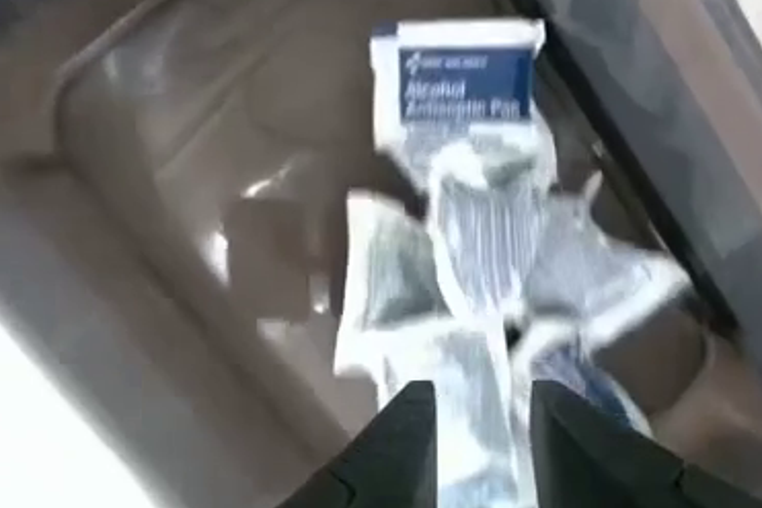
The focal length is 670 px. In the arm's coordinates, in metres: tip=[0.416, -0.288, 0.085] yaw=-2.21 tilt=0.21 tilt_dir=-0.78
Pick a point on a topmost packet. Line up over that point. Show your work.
Topmost packet: at (459, 81)
Spot straight below the gripper: (461, 334)
Error right in the image ≈ -0.002 m
Error up in the image ≈ 0.066 m
Image right, in the arm's axes = (cos(yaw), sin(yaw)) = (cos(-2.21), sin(-2.21)) = (-0.597, -0.803)
Image up, in the arm's axes = (-sin(yaw), cos(yaw)) = (0.803, -0.597)
Move = error right × image right + error up × image up = -0.002 × (-0.597, -0.803) + 0.066 × (0.803, -0.597) = (0.054, -0.038) m
Target = tip + move = (0.416, -0.288) + (0.054, -0.038) = (0.470, -0.326) m
Distance to move = √(0.054² + (-0.038)²) = 0.066 m
Lined up already (within 0.02 m)? 0.066 ≥ 0.02, so no
